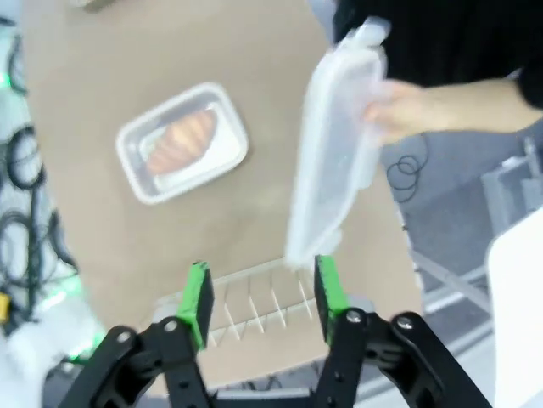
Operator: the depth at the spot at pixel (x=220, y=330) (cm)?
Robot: About 52 cm.
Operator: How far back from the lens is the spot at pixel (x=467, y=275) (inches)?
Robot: About 58 in from the camera.
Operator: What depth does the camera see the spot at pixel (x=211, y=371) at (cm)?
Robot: I'd estimate 53 cm.
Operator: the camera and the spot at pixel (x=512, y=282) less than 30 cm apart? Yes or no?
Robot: No.
